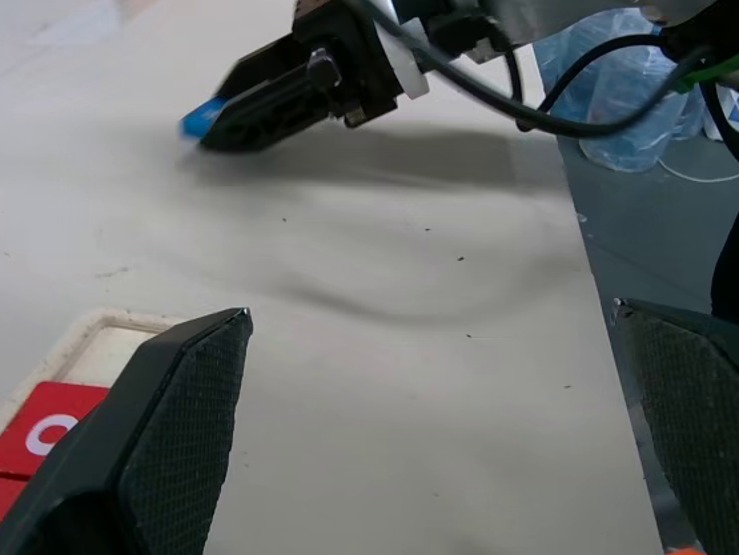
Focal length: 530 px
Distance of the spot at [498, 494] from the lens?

Approximately 149 millimeters

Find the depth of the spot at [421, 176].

Approximately 276 millimeters

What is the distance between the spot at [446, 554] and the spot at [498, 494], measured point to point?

Approximately 24 millimeters

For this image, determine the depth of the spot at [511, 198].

Approximately 264 millimeters

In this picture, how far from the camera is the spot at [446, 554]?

Approximately 137 millimeters

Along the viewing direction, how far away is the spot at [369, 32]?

Approximately 229 millimeters

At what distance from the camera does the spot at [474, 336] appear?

Approximately 197 millimeters

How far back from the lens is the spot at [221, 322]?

Approximately 91 millimeters

